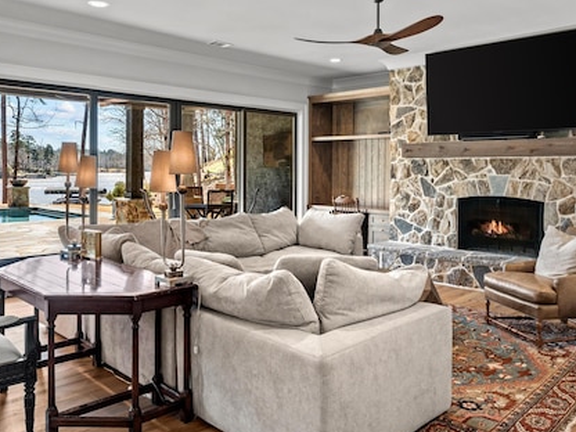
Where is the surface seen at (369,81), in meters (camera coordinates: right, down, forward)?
(1.20, -2.01, 8.13)

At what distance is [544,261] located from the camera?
4.65m

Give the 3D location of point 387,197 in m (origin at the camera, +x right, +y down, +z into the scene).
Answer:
(1.44, -0.28, 8.02)

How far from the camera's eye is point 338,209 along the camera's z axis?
796cm

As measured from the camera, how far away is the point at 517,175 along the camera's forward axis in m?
6.00

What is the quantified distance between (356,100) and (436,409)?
6051 mm

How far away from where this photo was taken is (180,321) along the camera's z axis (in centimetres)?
286

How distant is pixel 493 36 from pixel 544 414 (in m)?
4.07

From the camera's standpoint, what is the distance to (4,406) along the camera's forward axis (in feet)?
9.86

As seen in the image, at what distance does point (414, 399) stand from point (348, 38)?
414 centimetres

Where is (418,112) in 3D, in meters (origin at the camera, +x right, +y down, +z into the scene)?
(1.61, -1.27, 6.74)

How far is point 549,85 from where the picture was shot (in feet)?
18.1

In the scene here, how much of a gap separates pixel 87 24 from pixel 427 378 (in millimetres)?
4481

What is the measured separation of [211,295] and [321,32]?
3.70 metres

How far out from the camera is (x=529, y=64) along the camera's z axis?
18.4 ft

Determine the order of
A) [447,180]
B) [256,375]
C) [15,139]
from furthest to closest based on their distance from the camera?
[447,180]
[15,139]
[256,375]

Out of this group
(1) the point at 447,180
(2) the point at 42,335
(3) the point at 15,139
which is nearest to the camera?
(2) the point at 42,335

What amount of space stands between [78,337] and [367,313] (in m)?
2.12

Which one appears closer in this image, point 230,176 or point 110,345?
point 110,345

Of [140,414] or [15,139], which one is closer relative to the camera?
[140,414]

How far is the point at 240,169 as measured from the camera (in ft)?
25.4

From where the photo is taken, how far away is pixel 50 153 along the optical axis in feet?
18.7

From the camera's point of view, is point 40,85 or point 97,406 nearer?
point 97,406
